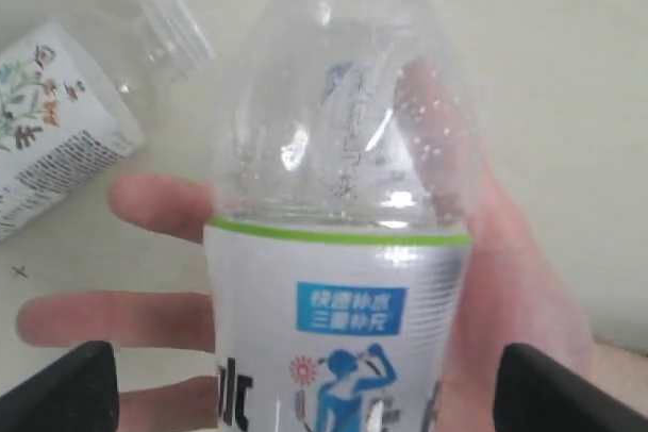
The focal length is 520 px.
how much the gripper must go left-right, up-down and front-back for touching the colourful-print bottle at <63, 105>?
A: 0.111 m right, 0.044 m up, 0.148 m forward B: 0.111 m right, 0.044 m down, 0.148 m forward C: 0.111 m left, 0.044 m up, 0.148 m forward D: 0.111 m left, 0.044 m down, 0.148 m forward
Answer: C
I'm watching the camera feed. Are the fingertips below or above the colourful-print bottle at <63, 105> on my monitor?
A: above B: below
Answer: B
